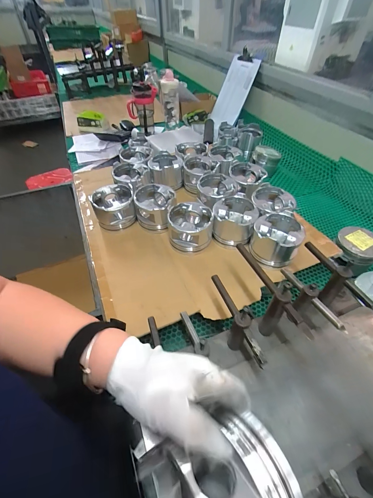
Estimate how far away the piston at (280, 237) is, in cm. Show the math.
Edge pixels: (250, 239), (304, 239)
Physical span ≈ 11.8 cm
Apparent span = 304 − 250 = 54 px
Focal length ≈ 240 px
Distance = focal length × physical span ÷ apparent span = 240 × 11.8 ÷ 54 = 52.4 cm
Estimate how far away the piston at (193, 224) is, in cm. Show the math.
Edge pixels: (190, 201), (190, 253)
Physical span ≈ 11.8 cm
Apparent span = 253 − 201 = 52 px
Distance = focal length × physical span ÷ apparent span = 240 × 11.8 ÷ 52 = 54.5 cm
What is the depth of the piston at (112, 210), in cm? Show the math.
Edge pixels: (106, 185), (119, 230)
Physical span ≈ 11.7 cm
Apparent span = √((119 − 106)² + (230 − 185)²) = 47 px
Distance = focal length × physical span ÷ apparent span = 240 × 11.7 ÷ 47 = 59.7 cm
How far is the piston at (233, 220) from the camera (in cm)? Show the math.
Edge pixels: (235, 194), (235, 246)
Physical span ≈ 12.2 cm
Apparent span = 246 − 194 = 52 px
Distance = focal length × physical span ÷ apparent span = 240 × 12.2 ÷ 52 = 56.3 cm
